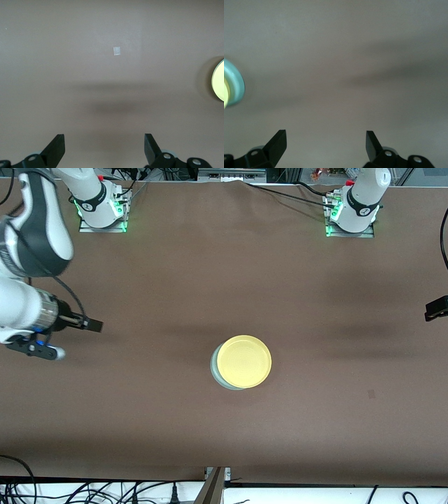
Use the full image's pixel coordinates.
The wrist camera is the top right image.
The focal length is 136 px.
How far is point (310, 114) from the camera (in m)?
0.501
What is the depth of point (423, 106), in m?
0.469
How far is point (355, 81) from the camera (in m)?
0.449
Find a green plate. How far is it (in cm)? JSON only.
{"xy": [234, 86], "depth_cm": 43.8}
